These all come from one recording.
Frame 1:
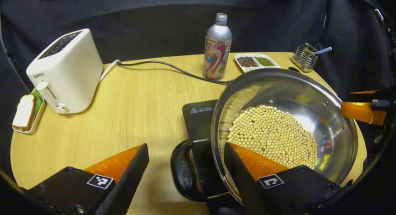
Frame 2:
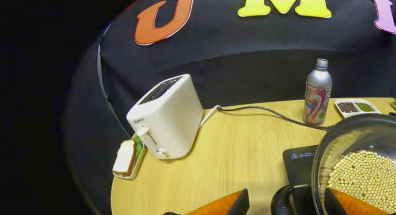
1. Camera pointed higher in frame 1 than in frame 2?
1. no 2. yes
1.
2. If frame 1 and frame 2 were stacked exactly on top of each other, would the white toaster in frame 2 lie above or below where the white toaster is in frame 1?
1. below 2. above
1.
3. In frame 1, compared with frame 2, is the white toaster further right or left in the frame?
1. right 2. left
2.
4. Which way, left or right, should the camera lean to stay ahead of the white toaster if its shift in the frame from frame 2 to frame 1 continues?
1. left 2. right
1.
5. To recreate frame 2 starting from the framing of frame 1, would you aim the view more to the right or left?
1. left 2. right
1.
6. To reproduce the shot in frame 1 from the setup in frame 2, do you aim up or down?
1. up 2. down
2.
